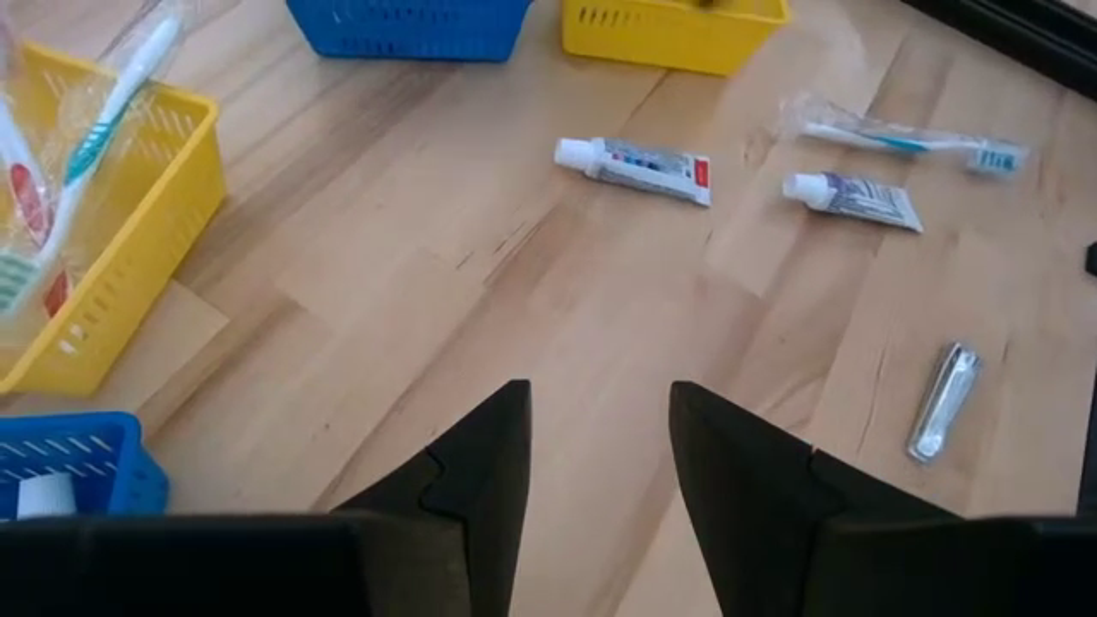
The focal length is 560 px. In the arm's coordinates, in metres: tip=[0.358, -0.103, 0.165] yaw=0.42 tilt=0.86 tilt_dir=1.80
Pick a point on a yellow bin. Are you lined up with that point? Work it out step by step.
Yellow bin: at (664, 33)
Spot straight below the gripper: (501, 525)
Gap right in the picture ≈ 0.091 m
Gap up in the picture ≈ 0.306 m
Picture right, in the arm's axes = (cos(yaw), sin(yaw)) = (cos(0.42), sin(0.42)) = (0.913, 0.408)
Picture up, in the arm's axes = (-sin(yaw), cos(yaw)) = (-0.408, 0.913)
Move = gap right × picture right + gap up × picture up = 0.091 × (0.913, 0.408) + 0.306 × (-0.408, 0.913) = (-0.042, 0.317) m
Target = tip + move = (0.358, -0.103) + (-0.042, 0.317) = (0.316, 0.214) m
Length of the move = √((-0.042)² + 0.317²) = 0.320 m
Lined up (within 0.02 m)? 0.320 ≥ 0.02, so no
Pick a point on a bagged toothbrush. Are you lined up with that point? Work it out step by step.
Bagged toothbrush: at (813, 119)
Spot straight below the gripper: (501, 525)
Gap right in the picture ≈ 0.212 m
Gap up in the picture ≈ 0.278 m
Picture right, in the arm's axes = (cos(yaw), sin(yaw)) = (cos(0.42), sin(0.42)) = (0.913, 0.408)
Picture up, in the arm's axes = (-sin(yaw), cos(yaw)) = (-0.408, 0.913)
Move = gap right × picture right + gap up × picture up = 0.212 × (0.913, 0.408) + 0.278 × (-0.408, 0.913) = (0.080, 0.340) m
Target = tip + move = (0.358, -0.103) + (0.080, 0.340) = (0.438, 0.237) m
Length of the move = √(0.080² + 0.340²) = 0.349 m
Lined up (within 0.02 m)? 0.349 ≥ 0.02, so no
